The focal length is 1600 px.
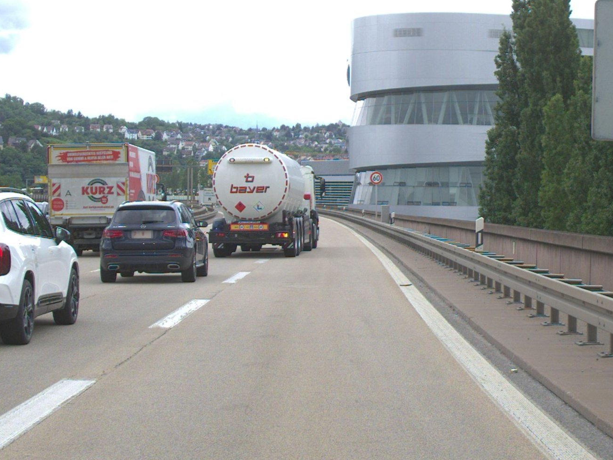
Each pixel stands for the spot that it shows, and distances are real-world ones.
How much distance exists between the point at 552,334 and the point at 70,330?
5.67 m

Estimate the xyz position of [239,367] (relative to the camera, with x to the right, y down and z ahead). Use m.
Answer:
(-0.64, 1.29, 15.18)

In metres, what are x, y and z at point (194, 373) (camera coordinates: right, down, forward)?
(-1.03, 1.30, 14.62)

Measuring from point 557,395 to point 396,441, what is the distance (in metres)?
2.97

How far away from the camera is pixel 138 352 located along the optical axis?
16.6 meters

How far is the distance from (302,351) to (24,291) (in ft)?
9.68

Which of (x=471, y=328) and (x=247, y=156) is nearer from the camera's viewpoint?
(x=471, y=328)

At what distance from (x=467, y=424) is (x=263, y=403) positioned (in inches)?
71.3

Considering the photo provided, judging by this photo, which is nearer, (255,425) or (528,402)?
(255,425)

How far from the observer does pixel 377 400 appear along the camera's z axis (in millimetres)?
12704

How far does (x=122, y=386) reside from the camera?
535 inches

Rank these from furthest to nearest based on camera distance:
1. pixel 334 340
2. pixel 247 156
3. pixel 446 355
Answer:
pixel 247 156
pixel 334 340
pixel 446 355

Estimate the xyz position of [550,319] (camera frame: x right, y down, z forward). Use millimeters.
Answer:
(3114, 1133, 20462)

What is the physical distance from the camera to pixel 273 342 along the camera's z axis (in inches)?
709

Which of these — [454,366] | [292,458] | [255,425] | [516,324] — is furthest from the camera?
[516,324]

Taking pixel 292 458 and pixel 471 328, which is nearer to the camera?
pixel 292 458

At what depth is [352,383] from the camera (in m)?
13.9

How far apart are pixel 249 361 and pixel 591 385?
3.81 m

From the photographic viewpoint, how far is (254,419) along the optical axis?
11.5 m

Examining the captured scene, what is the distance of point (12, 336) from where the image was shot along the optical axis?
632 inches

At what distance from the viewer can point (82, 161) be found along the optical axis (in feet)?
161

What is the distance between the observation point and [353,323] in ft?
67.6

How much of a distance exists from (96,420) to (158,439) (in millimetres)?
913
